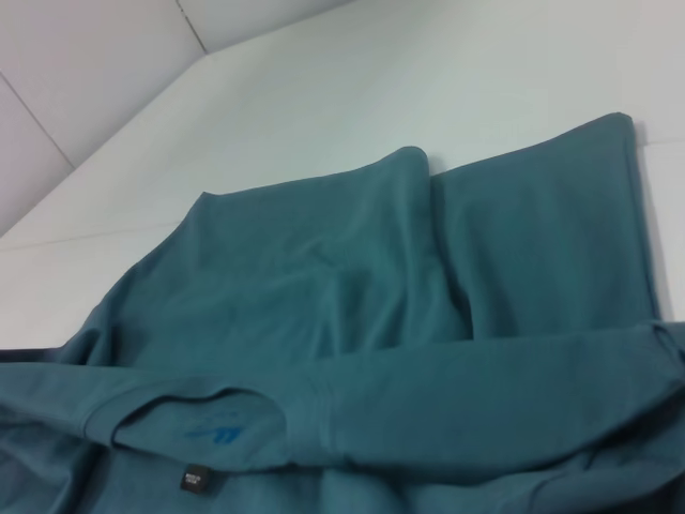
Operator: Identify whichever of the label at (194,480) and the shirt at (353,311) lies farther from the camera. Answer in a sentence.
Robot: The farther one is the shirt.
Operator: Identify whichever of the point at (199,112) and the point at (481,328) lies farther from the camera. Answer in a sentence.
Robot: The farther one is the point at (199,112).
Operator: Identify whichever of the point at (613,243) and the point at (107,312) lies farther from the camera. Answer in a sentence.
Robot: The farther one is the point at (107,312).
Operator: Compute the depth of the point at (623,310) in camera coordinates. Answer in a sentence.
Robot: I'd say 33.4 centimeters.
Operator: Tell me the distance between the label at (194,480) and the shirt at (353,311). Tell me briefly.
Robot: roughly 14.2 centimeters
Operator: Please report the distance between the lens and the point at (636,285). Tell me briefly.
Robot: Estimated at 34.4 centimeters.
